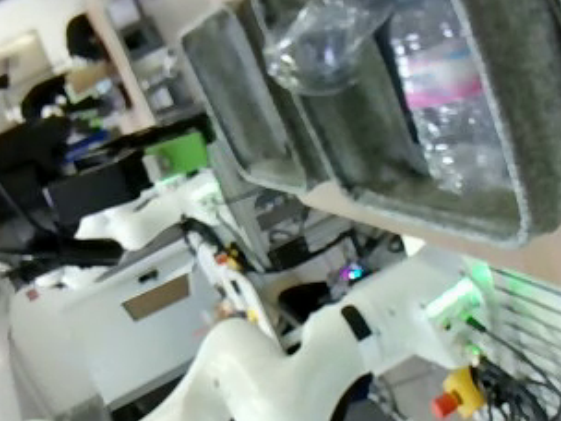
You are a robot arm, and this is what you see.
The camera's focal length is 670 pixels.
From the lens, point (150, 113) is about 2.31 m away.
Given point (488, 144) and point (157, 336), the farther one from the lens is point (157, 336).
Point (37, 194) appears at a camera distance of 0.44 m.
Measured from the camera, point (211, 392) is 0.87 m away.
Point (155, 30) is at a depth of 5.31 m.
